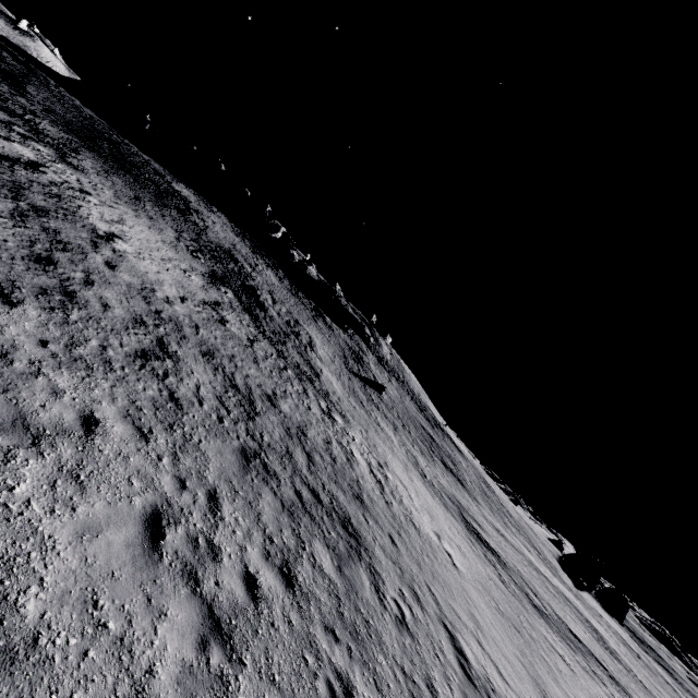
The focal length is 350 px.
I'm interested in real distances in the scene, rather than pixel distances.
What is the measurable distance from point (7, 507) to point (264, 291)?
33202 millimetres

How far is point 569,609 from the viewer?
3272cm

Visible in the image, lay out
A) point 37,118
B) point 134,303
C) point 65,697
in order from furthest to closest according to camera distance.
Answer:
point 37,118 → point 134,303 → point 65,697

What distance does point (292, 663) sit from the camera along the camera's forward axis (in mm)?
5441

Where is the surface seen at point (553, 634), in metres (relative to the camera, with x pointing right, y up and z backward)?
(12.01, -16.75, -20.50)

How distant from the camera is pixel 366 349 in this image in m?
60.3

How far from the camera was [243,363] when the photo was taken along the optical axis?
54.3ft

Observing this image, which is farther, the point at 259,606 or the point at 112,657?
the point at 259,606

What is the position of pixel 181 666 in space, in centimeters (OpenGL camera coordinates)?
(-202, -384, -421)

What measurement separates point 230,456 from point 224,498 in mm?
1704

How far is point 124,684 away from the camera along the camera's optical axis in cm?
367

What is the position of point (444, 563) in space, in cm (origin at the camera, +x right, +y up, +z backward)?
(426, -957, -1559)

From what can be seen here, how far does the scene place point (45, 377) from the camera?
6445 millimetres

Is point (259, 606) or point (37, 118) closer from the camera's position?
point (259, 606)

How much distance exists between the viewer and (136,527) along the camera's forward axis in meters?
5.32

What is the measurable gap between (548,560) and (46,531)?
68124 millimetres

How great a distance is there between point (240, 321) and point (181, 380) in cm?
1261

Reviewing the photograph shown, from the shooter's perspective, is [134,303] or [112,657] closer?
[112,657]

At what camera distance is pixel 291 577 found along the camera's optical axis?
7.09 meters

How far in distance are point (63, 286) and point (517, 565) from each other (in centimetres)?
3588

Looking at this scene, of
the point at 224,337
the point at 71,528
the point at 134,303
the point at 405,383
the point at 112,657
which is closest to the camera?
the point at 112,657

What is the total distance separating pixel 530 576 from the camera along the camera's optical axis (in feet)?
98.6

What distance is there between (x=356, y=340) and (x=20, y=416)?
2119 inches
